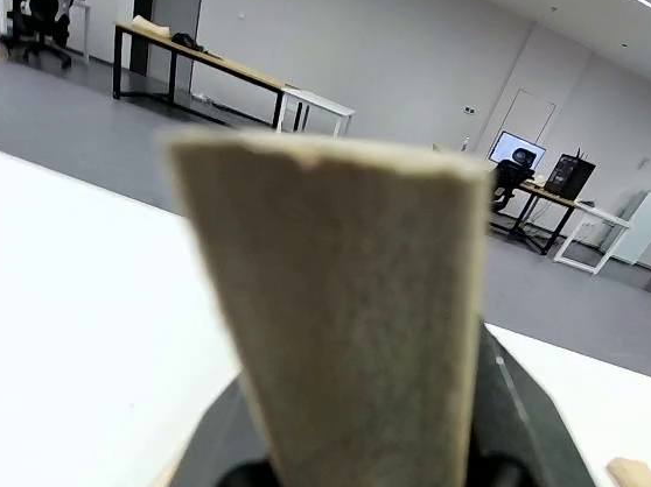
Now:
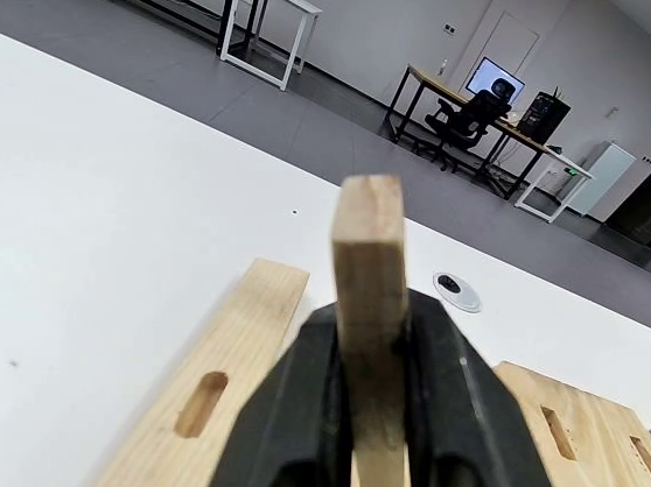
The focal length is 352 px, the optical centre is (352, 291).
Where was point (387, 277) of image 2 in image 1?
moved
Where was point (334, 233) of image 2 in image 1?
moved
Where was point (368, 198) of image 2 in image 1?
moved
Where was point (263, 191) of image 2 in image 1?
hidden
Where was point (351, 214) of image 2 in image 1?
moved
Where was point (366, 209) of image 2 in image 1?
moved
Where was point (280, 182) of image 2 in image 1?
hidden
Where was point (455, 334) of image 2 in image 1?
on the gripper
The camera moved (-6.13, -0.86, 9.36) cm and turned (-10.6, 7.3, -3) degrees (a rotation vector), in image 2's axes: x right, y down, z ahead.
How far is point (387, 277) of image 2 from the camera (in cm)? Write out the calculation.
In image 1: it moved, so can't triangulate
Depth: about 6.3 cm
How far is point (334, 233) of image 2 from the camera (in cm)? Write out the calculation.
In image 1: it moved, so can't triangulate
Depth: about 6.2 cm
